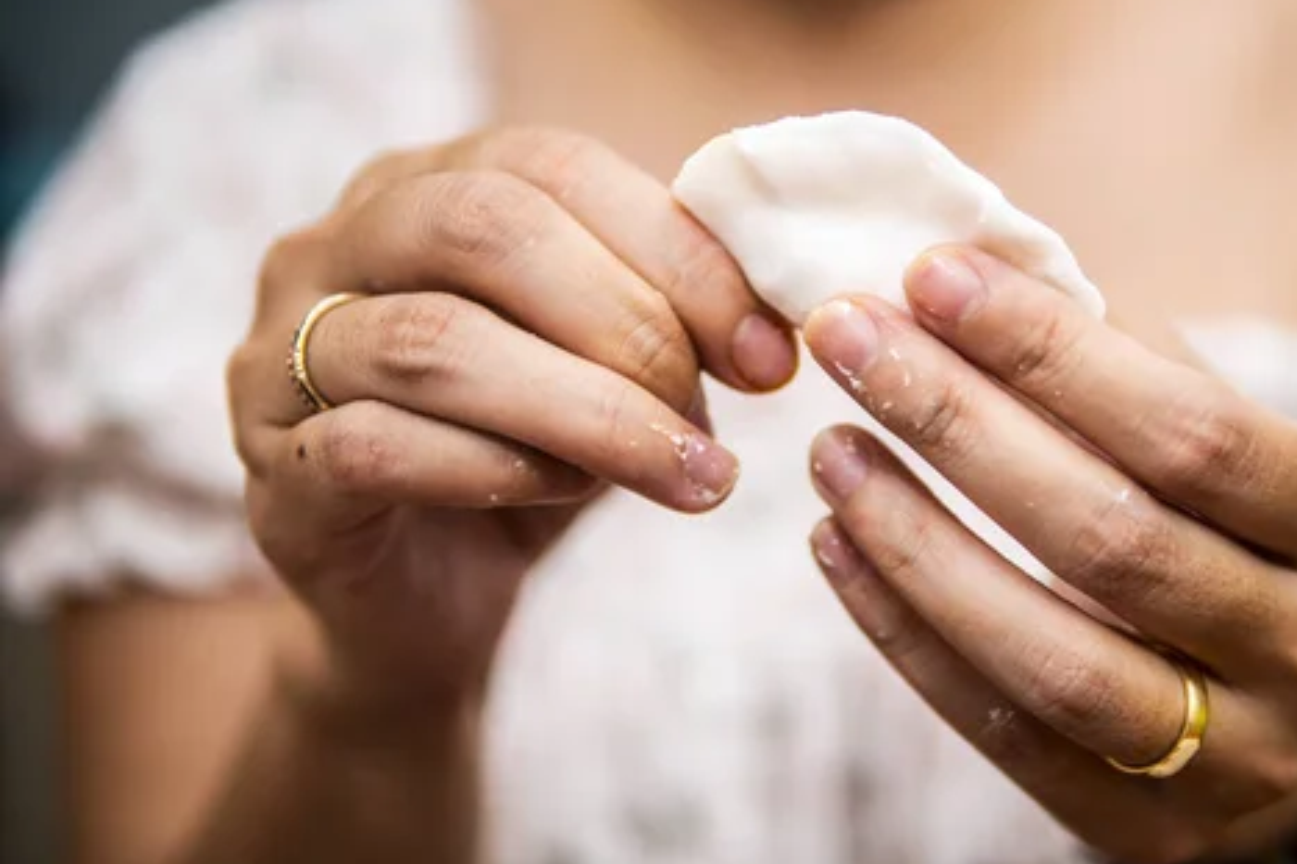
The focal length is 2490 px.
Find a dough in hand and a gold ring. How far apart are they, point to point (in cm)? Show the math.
Dough in hand: pixel (856, 212), depth ≈ 44.9 cm
Gold ring: pixel (1187, 726), depth ≈ 45.8 cm
Offset in the image plane ≈ 11.2 cm
Depth offset = 45.8 - 44.9 = 0.9 cm
Straight-line distance = √(offset in the image plane² + depth offset²) = √(11.2² + 0.9²) = 11.2 cm
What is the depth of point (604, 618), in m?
0.662
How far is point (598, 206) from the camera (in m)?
0.451
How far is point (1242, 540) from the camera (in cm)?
45.5
